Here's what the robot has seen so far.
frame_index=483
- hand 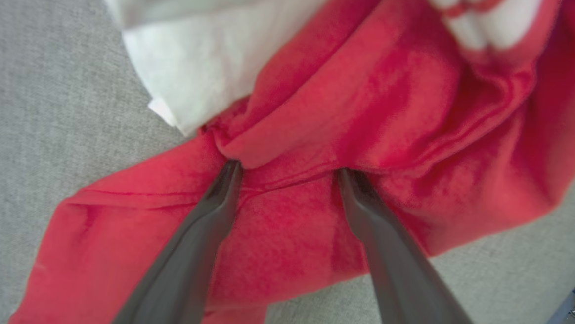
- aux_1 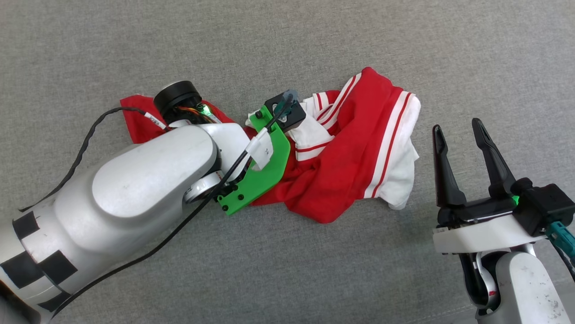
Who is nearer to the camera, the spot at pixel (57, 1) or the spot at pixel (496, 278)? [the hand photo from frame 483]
The spot at pixel (57, 1)
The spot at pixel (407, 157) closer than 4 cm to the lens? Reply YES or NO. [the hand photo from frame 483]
NO
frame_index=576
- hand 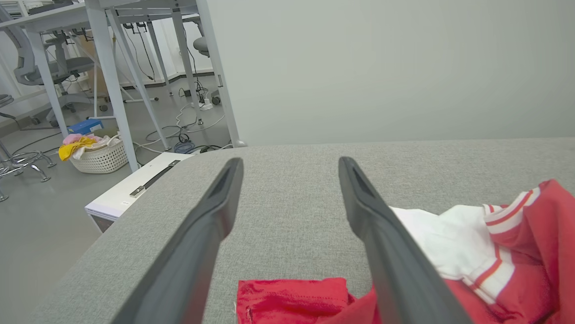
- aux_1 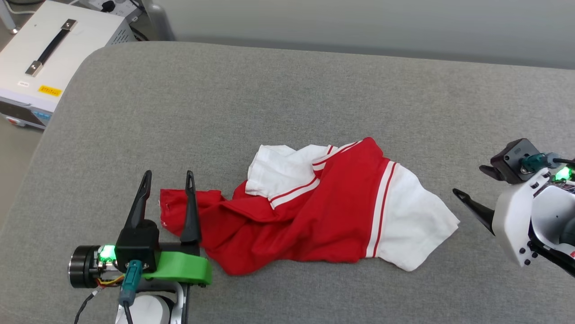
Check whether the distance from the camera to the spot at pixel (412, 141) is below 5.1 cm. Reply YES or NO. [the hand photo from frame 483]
NO
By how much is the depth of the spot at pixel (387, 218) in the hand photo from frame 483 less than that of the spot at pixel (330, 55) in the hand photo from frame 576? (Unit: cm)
51.0 cm
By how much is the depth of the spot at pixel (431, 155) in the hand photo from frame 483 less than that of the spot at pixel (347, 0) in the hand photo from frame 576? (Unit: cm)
42.5 cm
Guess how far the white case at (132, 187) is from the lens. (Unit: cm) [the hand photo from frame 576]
76.1 cm
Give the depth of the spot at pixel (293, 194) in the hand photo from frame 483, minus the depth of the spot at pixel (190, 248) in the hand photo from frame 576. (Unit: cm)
3.6 cm
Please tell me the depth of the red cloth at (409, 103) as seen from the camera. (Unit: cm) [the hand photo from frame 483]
8.6 cm
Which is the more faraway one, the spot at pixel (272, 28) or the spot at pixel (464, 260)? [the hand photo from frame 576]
The spot at pixel (272, 28)
